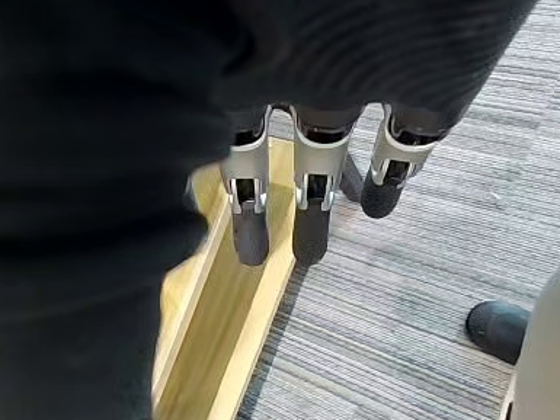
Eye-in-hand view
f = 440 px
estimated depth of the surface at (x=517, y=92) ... 23 in
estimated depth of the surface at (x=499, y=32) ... 3 in
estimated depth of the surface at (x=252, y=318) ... 21 in
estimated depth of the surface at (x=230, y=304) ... 21 in
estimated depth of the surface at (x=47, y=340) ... 2 in
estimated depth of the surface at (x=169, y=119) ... 2 in
